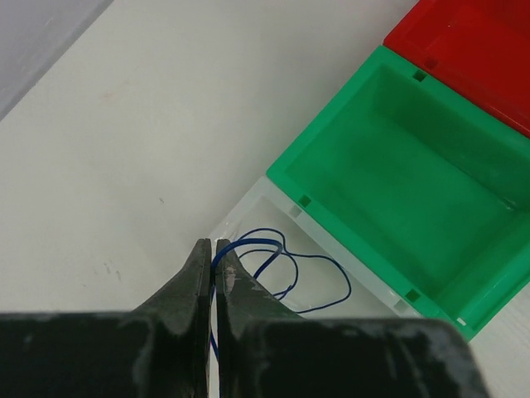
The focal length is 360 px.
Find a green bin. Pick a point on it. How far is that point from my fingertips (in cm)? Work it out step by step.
Where the fingertips would meet: pixel (214, 245), depth ≈ 14.9 cm
Green bin: pixel (426, 186), depth ≈ 29.5 cm
Ahead = object depth - fingertip depth = 29.5 - 14.9 = 14.6 cm
Right of the fingertips ≈ 17.4 cm
Down from the fingertips ≈ -3.0 cm
Total distance = sqrt(ahead^2 + right^2 + down^2) = sqrt(14.6^2 + 17.4^2 + (-3.0)^2) = 22.9 cm
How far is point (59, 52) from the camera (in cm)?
43.3
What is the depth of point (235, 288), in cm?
9.1
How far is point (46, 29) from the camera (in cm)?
41.7
